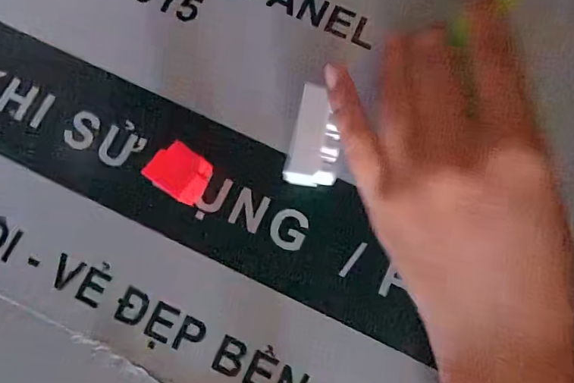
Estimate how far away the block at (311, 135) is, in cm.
18.4
